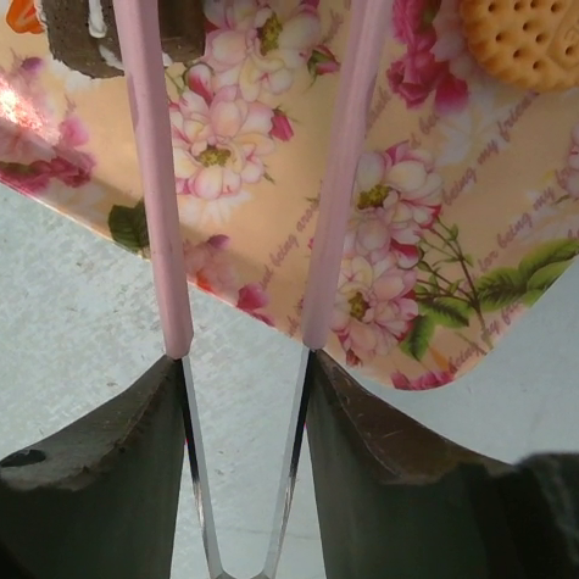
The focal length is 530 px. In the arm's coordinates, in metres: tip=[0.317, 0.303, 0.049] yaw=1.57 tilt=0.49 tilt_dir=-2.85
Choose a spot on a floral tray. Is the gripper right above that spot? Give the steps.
Floral tray: at (502, 170)
Where the gripper would land: (256, 317)
Error right in the image ~ 0.071 m
Error up in the image ~ 0.047 m
Image right, in the arm's axes = (cos(yaw), sin(yaw)) = (cos(1.57), sin(1.57)) = (0.001, 1.000)
Image up, in the arm's axes = (-sin(yaw), cos(yaw)) = (-1.000, 0.001)
Move = error right * image right + error up * image up = 0.071 * (0.001, 1.000) + 0.047 * (-1.000, 0.001) = (-0.047, 0.071) m
Target = tip + move = (0.317, 0.303) + (-0.047, 0.071) = (0.270, 0.374) m
Length of the move = sqrt((-0.047)**2 + 0.071**2) = 0.085 m
Lined up (within 0.02 m)? 0.085 >= 0.02, so no
